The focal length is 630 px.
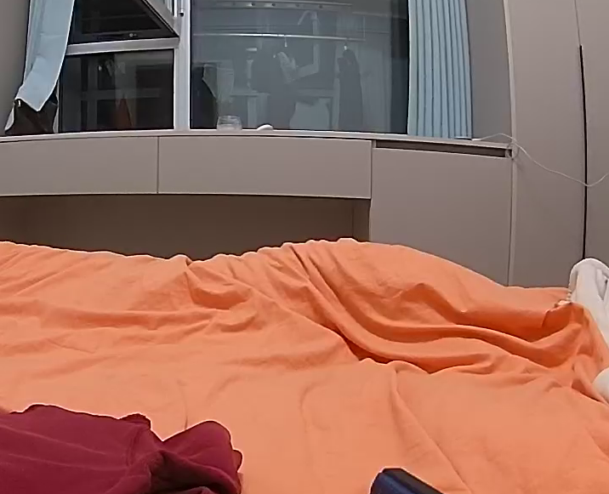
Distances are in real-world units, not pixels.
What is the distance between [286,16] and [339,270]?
6.778ft

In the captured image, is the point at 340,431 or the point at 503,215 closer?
the point at 340,431

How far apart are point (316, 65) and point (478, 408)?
2.420 meters

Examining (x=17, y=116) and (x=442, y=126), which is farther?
(x=442, y=126)

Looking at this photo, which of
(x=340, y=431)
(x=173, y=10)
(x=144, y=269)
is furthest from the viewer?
(x=173, y=10)

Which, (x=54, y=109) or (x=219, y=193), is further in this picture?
(x=54, y=109)

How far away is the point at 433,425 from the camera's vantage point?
1.918ft

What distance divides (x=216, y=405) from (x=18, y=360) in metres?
0.314

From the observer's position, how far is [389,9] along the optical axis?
9.245 ft

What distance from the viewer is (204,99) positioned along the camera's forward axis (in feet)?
9.068

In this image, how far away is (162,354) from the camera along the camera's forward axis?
0.847 metres

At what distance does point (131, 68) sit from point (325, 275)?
201.3 centimetres

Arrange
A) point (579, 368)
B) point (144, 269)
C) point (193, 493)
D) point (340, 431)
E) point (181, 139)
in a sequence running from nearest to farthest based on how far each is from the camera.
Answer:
point (193, 493), point (340, 431), point (579, 368), point (144, 269), point (181, 139)

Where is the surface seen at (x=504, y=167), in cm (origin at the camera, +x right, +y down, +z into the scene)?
(65.9, -26.5, 198.6)

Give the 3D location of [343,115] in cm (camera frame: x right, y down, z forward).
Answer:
(18.8, -59.5, 283.0)

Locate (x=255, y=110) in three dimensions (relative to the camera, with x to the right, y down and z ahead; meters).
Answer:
(-0.205, -0.616, 2.800)

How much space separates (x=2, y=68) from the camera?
2.190 metres

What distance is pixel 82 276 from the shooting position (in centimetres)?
118.8

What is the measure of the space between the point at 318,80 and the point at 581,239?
4.557 ft

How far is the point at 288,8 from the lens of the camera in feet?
9.182

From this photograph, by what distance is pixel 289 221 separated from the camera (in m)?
2.113

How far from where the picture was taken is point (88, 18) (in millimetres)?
2600

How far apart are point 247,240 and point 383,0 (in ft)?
4.759
